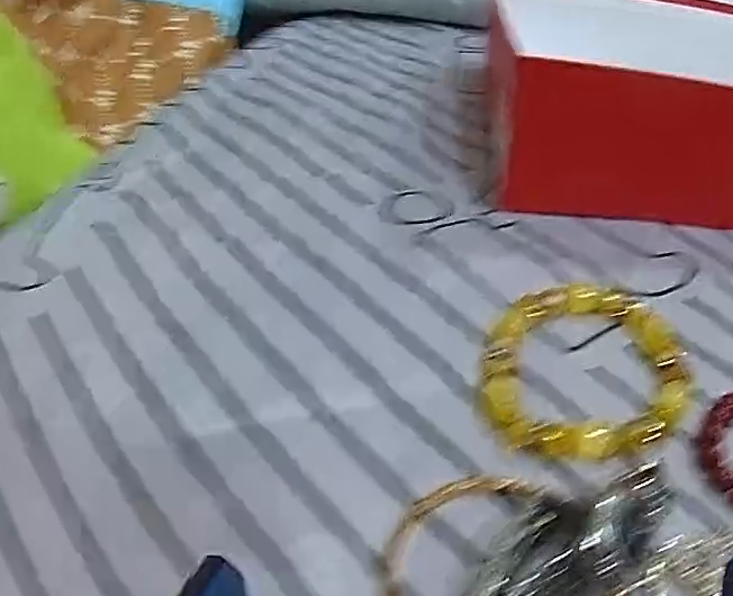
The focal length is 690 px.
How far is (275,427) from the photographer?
0.186 metres

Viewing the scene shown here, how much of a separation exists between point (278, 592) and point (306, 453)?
0.135ft

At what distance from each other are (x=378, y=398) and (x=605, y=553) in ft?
0.259

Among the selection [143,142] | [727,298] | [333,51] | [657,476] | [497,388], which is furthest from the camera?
[333,51]

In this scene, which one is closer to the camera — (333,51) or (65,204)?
(65,204)

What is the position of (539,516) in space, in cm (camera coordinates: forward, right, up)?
(15.1, 4.0, -5.1)

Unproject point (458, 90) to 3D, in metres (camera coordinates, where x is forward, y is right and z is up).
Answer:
(0.372, 0.048, 0.116)

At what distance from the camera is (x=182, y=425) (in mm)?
186

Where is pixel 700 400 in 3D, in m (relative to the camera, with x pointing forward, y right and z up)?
(0.190, 0.101, -0.030)

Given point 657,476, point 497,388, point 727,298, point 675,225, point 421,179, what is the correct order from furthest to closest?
point 421,179
point 675,225
point 727,298
point 497,388
point 657,476

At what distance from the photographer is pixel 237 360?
8.07 inches

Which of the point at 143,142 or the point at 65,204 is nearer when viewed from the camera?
the point at 65,204

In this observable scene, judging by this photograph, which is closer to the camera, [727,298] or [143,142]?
[727,298]

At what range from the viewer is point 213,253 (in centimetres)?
24.6

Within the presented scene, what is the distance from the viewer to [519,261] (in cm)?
24.4

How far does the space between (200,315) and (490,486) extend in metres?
0.108

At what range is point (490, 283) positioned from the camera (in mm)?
233

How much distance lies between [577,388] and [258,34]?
40.4 cm

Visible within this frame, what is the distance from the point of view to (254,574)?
0.151 meters

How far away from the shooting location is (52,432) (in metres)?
0.181

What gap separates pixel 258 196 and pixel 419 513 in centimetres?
15.8

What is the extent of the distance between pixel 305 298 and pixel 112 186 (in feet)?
0.380

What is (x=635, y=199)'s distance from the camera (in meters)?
0.260
